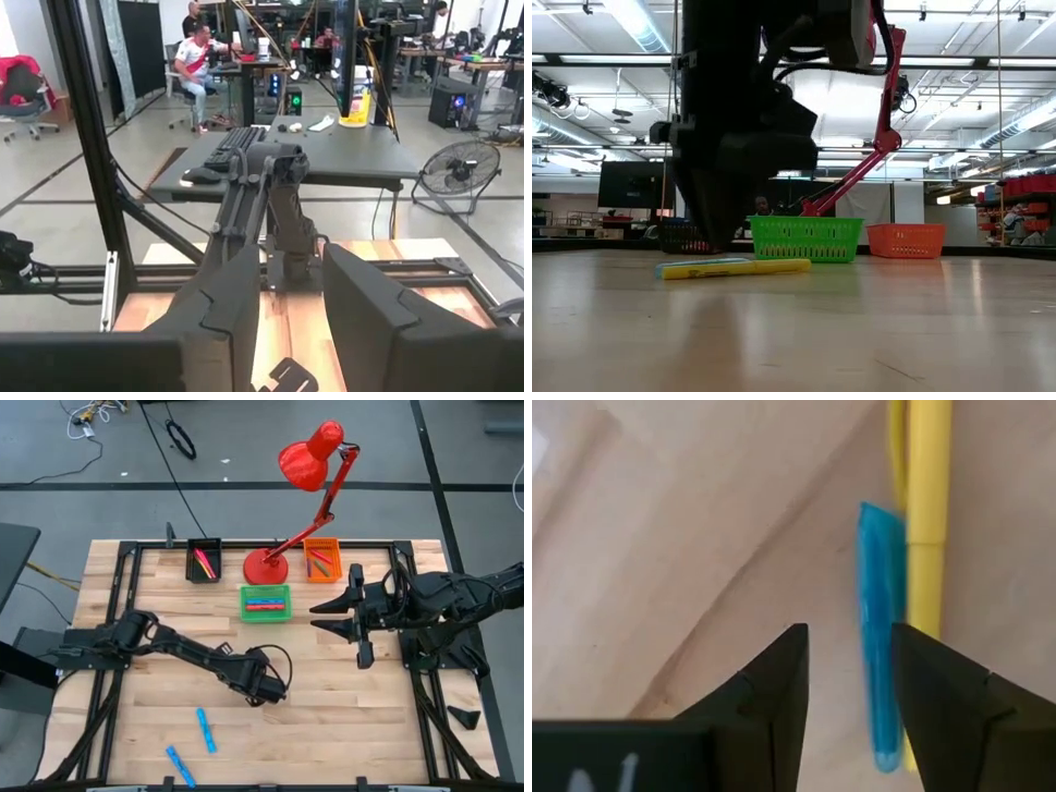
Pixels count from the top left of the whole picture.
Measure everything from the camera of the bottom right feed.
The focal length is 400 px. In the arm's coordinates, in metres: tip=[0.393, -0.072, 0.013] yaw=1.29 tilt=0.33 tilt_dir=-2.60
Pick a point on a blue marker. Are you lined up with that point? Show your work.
Blue marker: at (877, 633)
Going straight down, the gripper lands at: (863, 625)
Gap right in the image: about 0.005 m
Gap up in the image: about -0.002 m
Image right, in the arm's axes = (cos(yaw), sin(yaw)) = (cos(1.29), sin(1.29)) = (0.277, 0.961)
Image up, in the arm's axes = (-sin(yaw), cos(yaw)) = (-0.961, 0.277)
Move = gap right * image right + gap up * image up = 0.005 * (0.277, 0.961) + (-0.002) * (-0.961, 0.277) = (0.003, 0.004) m
New position = tip + move = (0.393, -0.072) + (0.003, 0.004) = (0.396, -0.068) m
Length of the move = sqrt(0.003^2 + 0.004^2) = 0.005 m
Lined up (within 0.02 m)? 0.005 < 0.02, so yes
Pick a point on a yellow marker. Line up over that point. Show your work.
Yellow marker: at (926, 510)
Going straight down, the gripper lands at: (863, 625)
Gap right in the image: about 0.019 m
Gap up in the image: about 0.037 m
Image right, in the arm's axes = (cos(yaw), sin(yaw)) = (cos(1.29), sin(1.29)) = (0.277, 0.961)
Image up, in the arm's axes = (-sin(yaw), cos(yaw)) = (-0.961, 0.277)
Move = gap right * image right + gap up * image up = 0.019 * (0.277, 0.961) + 0.037 * (-0.961, 0.277) = (-0.030, 0.029) m
New position = tip + move = (0.393, -0.072) + (-0.030, 0.029) = (0.363, -0.043) m
Length of the move = sqrt((-0.030)^2 + 0.029^2) = 0.042 m
Already lined up (within 0.02 m)? 0.042 >= 0.02, so no
